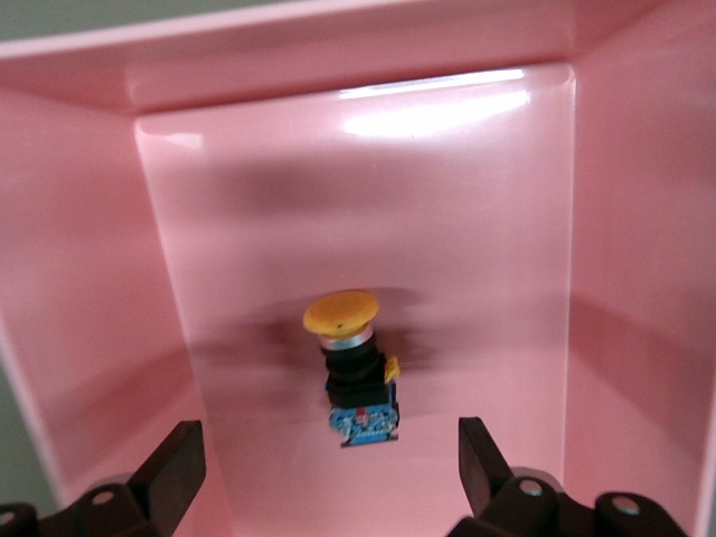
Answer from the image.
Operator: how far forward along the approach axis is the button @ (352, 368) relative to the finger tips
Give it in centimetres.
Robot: 6.5 centimetres.
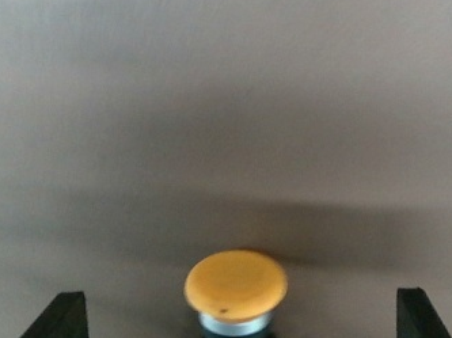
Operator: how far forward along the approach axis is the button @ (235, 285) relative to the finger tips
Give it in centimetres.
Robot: 3.9 centimetres.
